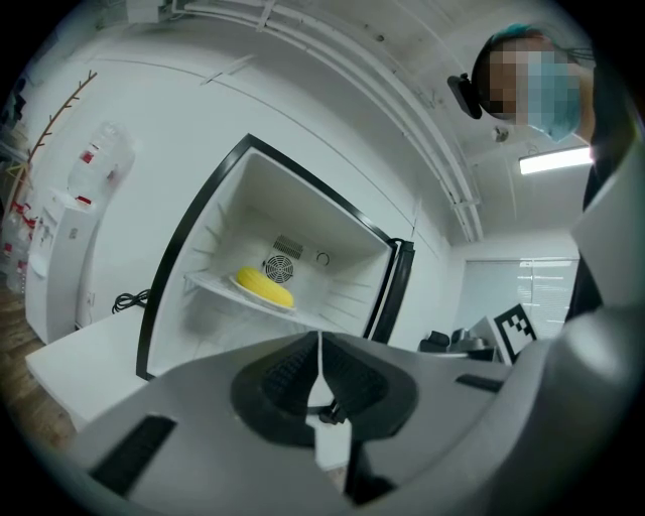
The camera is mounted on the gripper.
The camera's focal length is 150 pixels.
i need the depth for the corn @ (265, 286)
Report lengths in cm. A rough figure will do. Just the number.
29
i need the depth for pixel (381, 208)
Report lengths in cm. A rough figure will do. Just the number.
117
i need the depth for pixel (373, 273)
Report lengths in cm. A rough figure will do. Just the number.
37
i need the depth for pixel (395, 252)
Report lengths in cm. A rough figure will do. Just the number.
36
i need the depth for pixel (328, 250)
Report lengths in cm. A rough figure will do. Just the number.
51
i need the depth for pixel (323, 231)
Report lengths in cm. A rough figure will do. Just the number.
40
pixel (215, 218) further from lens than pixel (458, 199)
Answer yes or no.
No.
